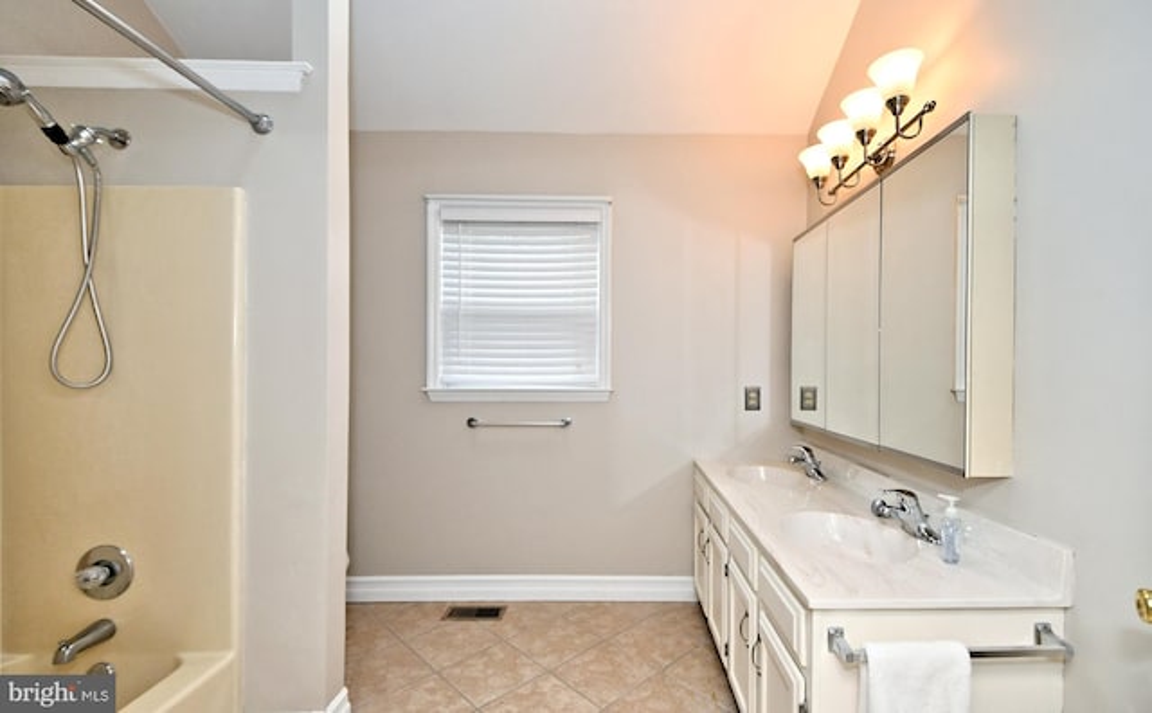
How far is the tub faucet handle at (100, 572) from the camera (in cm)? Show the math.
Opposite edges: (74, 572), (134, 572)
Real size ≈ 18.1 cm
Size in pixels = 134 - 74 = 60 px
Focal length ≈ 480 px
Depth = focal length * real size / size in pixels = 480 * 18.1 / 60 = 144.8 cm
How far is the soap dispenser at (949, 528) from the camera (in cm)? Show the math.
Opposite edges: (949, 494), (952, 564)
Real size ≈ 19.2 cm
Size in pixels = sqrt((952 - 949)^2 + (564 - 494)^2) = 70 px
Depth = focal length * real size / size in pixels = 480 * 19.2 / 70 = 131.7 cm
